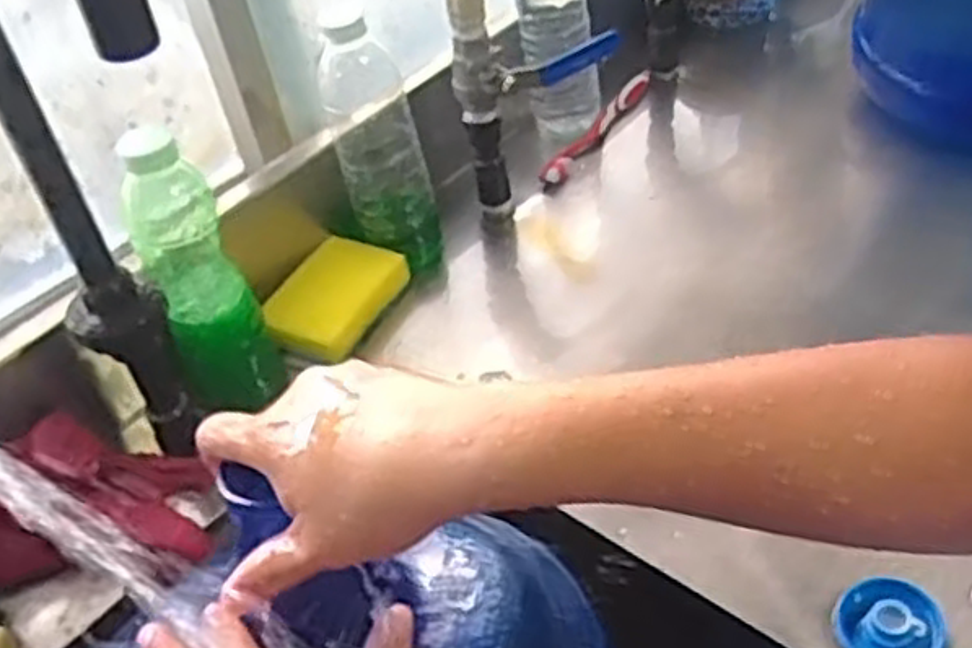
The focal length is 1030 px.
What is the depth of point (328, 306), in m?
0.75
